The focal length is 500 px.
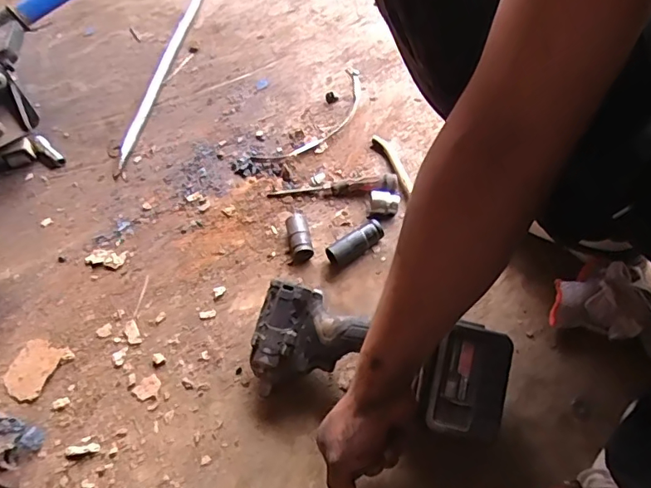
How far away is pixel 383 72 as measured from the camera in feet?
2.867

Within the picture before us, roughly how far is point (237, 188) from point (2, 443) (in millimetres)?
414

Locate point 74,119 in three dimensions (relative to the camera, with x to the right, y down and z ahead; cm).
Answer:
(-42.4, -21.2, 87.3)

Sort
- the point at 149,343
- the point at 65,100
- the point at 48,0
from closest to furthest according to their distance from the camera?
the point at 149,343, the point at 48,0, the point at 65,100

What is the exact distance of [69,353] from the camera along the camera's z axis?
0.621 meters

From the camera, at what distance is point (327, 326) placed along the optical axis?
551 millimetres

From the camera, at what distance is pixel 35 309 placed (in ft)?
2.169

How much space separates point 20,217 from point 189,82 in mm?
353

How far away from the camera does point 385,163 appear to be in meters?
0.763

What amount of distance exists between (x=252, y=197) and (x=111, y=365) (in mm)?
291

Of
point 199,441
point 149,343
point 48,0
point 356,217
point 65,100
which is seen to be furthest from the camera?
point 65,100

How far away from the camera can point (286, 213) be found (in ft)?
2.374

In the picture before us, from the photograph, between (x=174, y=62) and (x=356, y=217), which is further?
(x=174, y=62)

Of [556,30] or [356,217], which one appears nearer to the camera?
[556,30]

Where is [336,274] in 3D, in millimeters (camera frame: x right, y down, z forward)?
(15, 40, 660)

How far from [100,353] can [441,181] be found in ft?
1.549

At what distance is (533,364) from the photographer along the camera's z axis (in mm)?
568

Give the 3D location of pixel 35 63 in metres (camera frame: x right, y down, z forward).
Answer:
(-0.540, -0.337, 0.965)

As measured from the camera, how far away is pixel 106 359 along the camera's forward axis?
612 millimetres

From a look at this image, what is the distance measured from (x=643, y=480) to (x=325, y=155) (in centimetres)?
58.0

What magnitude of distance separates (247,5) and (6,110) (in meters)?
0.490

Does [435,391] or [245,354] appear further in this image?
[245,354]

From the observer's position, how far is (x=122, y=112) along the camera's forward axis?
0.869m
